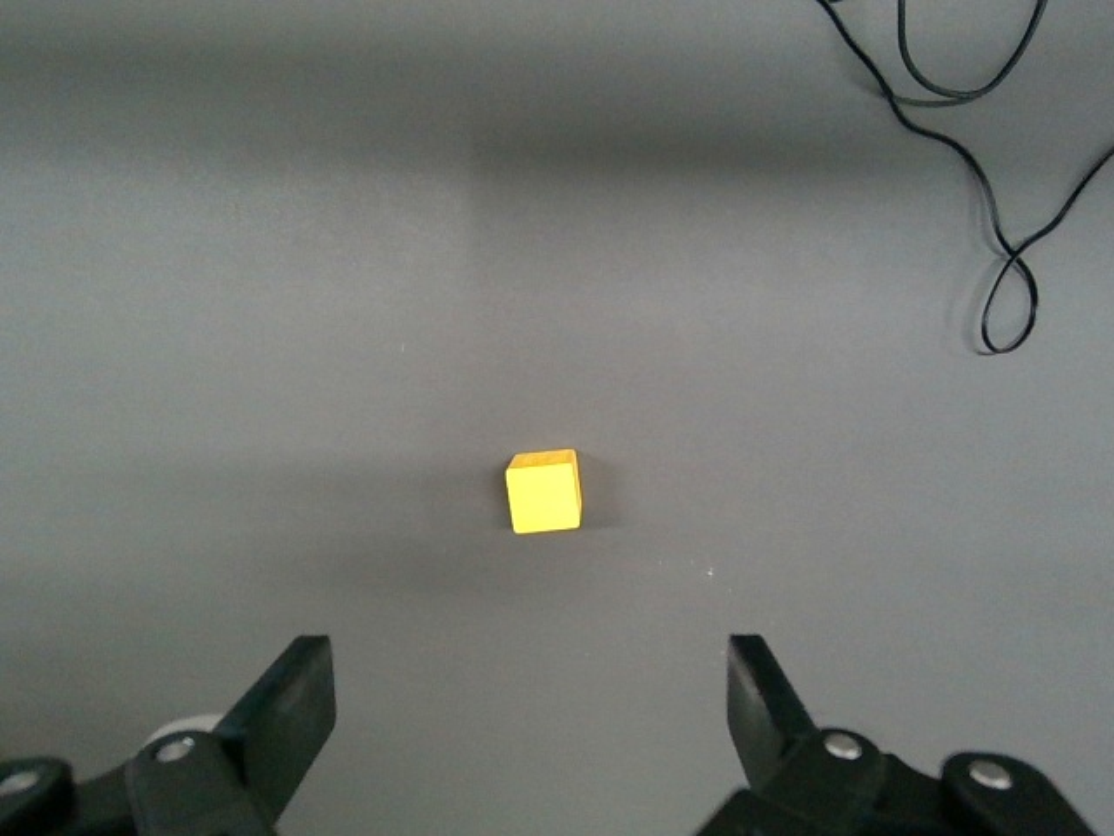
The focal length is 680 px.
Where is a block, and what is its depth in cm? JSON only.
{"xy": [543, 479], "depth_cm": 50.0}
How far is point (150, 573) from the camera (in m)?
0.587
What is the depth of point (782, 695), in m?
0.122
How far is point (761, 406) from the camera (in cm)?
53.4
